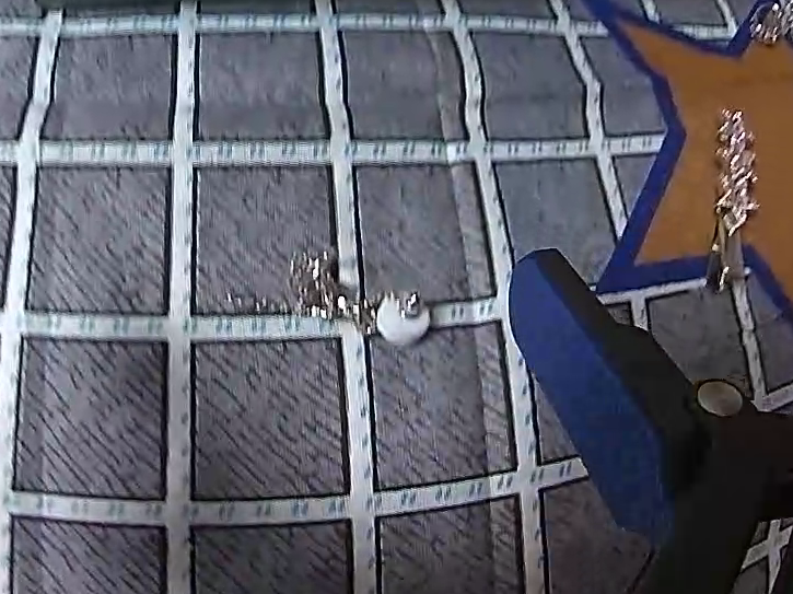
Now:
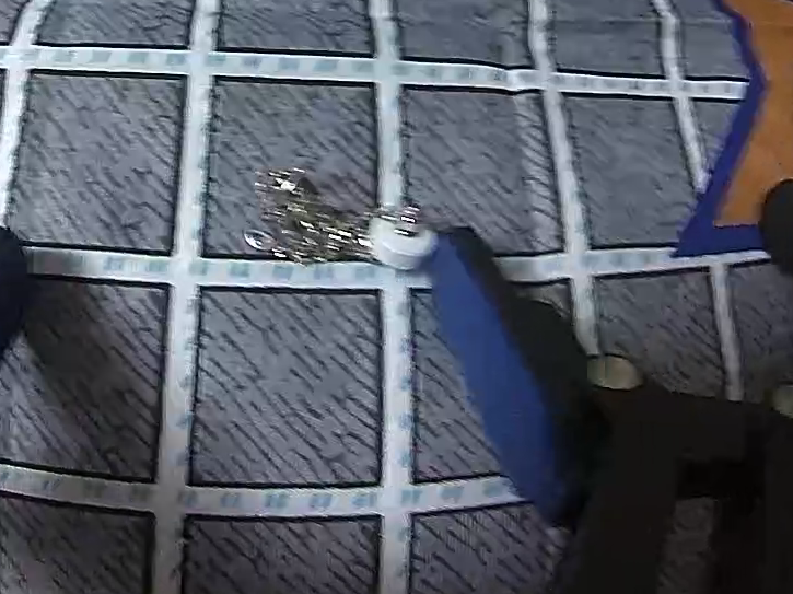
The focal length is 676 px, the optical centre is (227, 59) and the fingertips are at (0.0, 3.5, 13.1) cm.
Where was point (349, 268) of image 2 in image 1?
[314, 320]
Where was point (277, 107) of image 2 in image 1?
[248, 188]
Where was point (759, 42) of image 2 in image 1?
[679, 97]
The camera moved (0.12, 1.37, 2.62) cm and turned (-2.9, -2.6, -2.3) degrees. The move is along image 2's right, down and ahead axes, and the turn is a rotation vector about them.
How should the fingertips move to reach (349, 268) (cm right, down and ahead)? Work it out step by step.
Match in image 1: (314, 320)
Lens distortion: too large to triangulate
Depth by eye ≈ 12.1 cm
Right of the camera ≈ 2.3 cm
Down from the camera ≈ 3.9 cm
Offset = (right, down, depth) - fingertips = (2.3, 3.9, 12.1) - (0.0, 3.5, 13.1) = (2.3, 0.4, -1.0) cm
Between the fingers? maybe
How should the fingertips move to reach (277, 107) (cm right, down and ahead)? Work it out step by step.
Match in image 1: (248, 188)
Lens distortion: small
Without the rotation = (248, 188) rotated by (2.9, 2.6, 2.3) degrees = (274, 154)
Parallax in y = 154 - 107 = 47 px
Pixels from centre = 154 - 59 = 95 px
Depth = (focal length × move down - pixels from centre × move ahead) / parallax = (676 × 1.37 - 95 × 2.62) / 47 = (926.12 - 248.9) / 47 = 677.22 / 47 = 14.4 cm
Right of the camera = (x - centre x) × depth / focal length = (277 - 227) × 14.4 / 676 = 1.1 cm
Down from the camera = (y - centre y) × depth / focal length = (107 - 59) × 14.4 / 676 = 1.0 cm
Offset = (right, down, depth) - fingertips = (1.1, 1.0, 14.4) - (0.0, 3.5, 13.1) = (1.1, -2.5, 1.3) cm
Between the fingers? no
